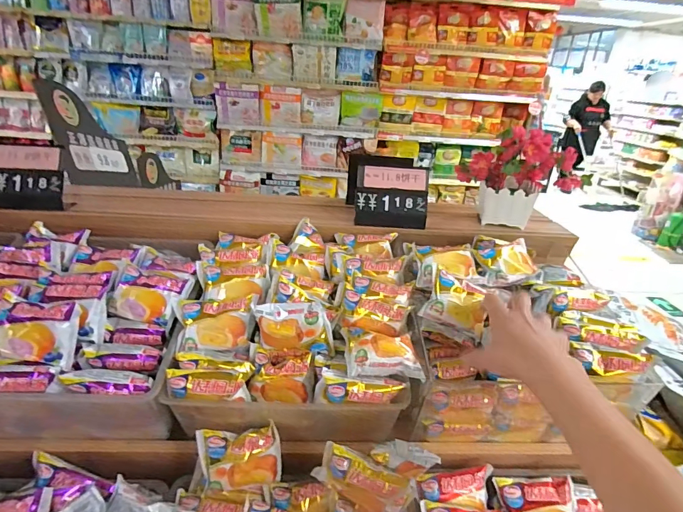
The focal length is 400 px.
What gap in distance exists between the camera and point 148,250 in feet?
1.956

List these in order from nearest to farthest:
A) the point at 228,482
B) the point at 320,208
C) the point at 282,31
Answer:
the point at 228,482 < the point at 320,208 < the point at 282,31

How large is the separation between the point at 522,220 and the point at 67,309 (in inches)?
26.92

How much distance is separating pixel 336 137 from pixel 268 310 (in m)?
2.525

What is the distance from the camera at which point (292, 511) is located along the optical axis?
0.469 m

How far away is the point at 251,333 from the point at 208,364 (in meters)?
0.067

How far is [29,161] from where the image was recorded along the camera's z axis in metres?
0.646

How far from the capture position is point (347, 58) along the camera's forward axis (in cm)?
267.7

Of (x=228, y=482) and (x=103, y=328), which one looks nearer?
(x=228, y=482)

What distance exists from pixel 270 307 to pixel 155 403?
166mm

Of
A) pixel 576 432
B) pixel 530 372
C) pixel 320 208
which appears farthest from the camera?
pixel 320 208

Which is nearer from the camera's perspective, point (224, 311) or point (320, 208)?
point (224, 311)

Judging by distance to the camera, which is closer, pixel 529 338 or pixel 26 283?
pixel 529 338

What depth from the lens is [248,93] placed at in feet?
8.938

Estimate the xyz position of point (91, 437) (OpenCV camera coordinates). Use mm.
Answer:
(-316, 229, 514)

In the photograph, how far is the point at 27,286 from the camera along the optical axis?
1.678 feet

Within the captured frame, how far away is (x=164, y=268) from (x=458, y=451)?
47.9 cm

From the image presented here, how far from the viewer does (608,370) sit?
0.469 m

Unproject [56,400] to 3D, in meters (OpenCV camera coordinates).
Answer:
(-0.323, 0.164, 0.462)

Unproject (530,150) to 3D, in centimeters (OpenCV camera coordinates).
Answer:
(30.4, -16.9, 64.6)

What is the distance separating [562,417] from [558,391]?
21 millimetres

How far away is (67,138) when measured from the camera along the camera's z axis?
0.816 meters

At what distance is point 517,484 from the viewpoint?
1.699 ft
